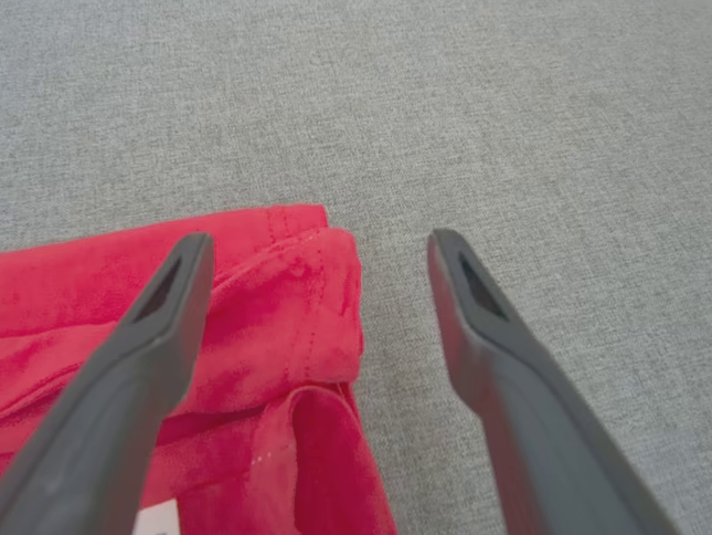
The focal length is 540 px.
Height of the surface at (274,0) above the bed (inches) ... 0.0
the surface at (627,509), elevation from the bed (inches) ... 3.8
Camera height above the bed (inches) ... 6.2
